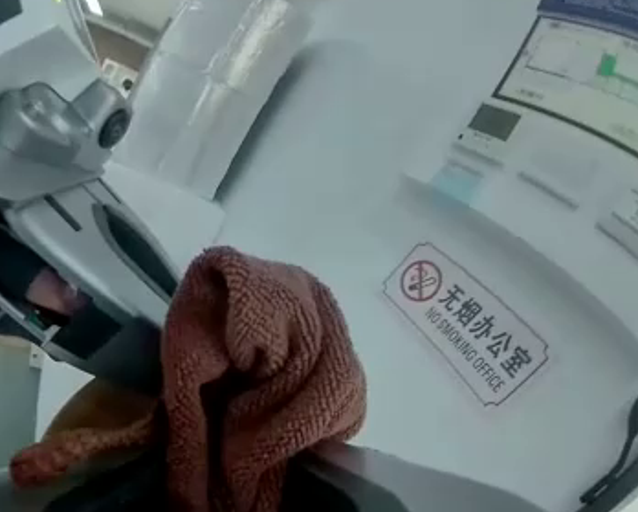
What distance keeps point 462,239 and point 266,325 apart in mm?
423

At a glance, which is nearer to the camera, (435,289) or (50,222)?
(50,222)

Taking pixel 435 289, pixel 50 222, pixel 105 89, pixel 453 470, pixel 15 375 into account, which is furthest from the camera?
pixel 15 375

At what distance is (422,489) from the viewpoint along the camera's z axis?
0.06m

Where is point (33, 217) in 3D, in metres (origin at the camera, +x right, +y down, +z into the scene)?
(-0.066, -0.012, 0.044)

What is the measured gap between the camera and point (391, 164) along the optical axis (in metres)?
0.55

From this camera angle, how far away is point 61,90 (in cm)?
5.7

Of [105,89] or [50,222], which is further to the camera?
[105,89]

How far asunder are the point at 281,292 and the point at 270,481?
0.198 ft

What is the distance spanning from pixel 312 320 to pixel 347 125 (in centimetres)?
66.7

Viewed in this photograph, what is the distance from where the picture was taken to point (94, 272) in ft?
0.19

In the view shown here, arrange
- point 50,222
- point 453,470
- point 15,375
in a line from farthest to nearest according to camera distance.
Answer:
point 15,375
point 453,470
point 50,222

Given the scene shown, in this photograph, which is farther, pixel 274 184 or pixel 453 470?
pixel 274 184

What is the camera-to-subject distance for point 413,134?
20.94 inches

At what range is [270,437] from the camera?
70 mm

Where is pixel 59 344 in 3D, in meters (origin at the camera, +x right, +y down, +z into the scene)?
(-0.072, 0.024, 0.053)

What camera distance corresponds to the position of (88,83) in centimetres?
6.8

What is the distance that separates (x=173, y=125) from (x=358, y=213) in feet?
1.99

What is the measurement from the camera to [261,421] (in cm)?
7.4

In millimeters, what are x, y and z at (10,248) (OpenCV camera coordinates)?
(-75, -5, 42)

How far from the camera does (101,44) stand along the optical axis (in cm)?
358.8

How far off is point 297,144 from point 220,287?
0.76 metres

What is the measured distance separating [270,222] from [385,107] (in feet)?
1.26
